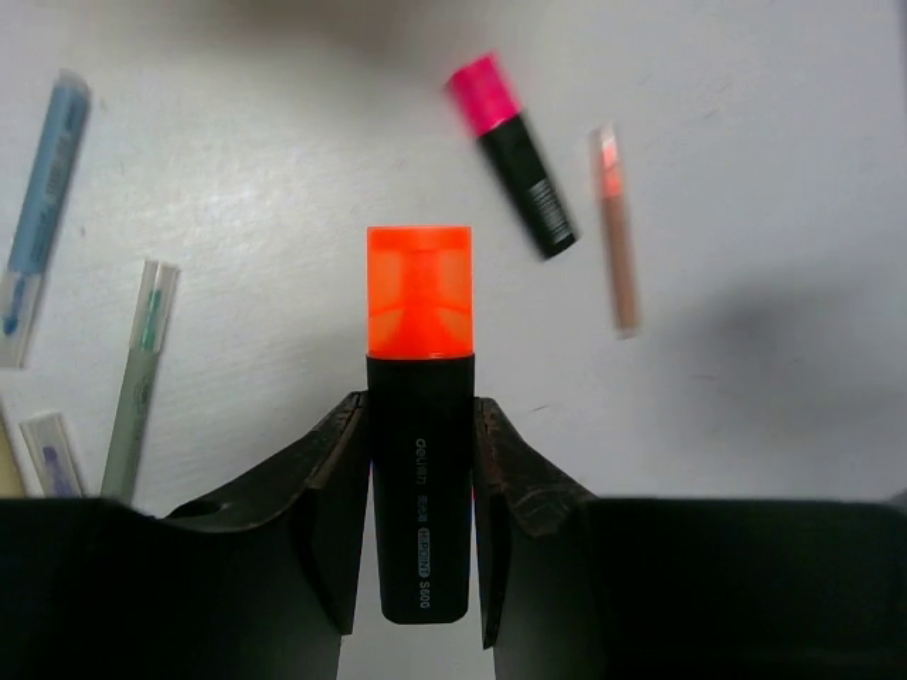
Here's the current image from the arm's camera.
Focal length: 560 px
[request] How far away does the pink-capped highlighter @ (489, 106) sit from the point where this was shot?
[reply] approx. 27.3 cm
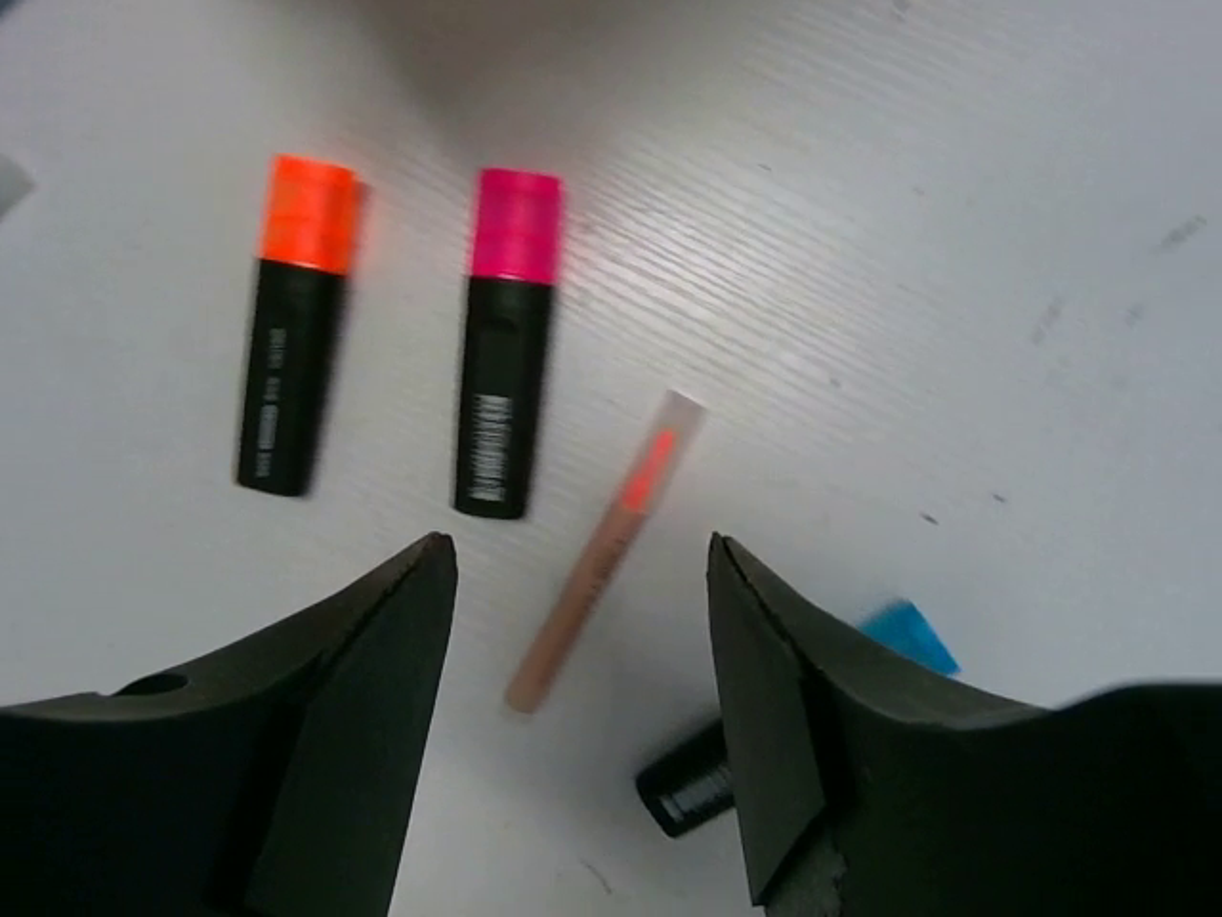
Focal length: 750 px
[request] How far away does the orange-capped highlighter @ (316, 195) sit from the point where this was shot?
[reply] approx. 22.7 cm
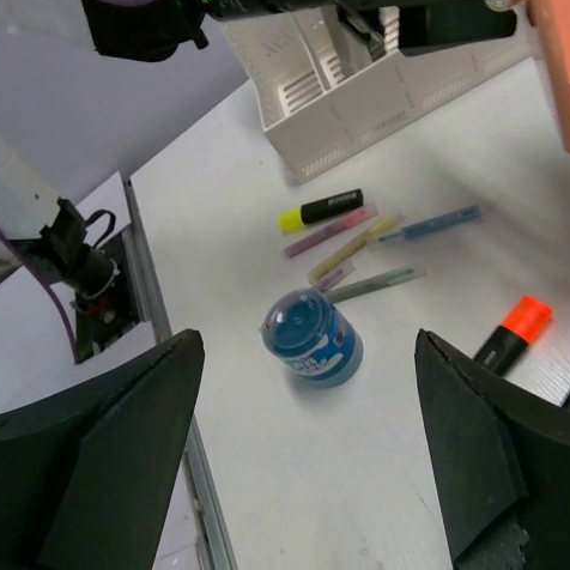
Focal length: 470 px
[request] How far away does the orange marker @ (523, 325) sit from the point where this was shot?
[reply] approx. 35.2 cm
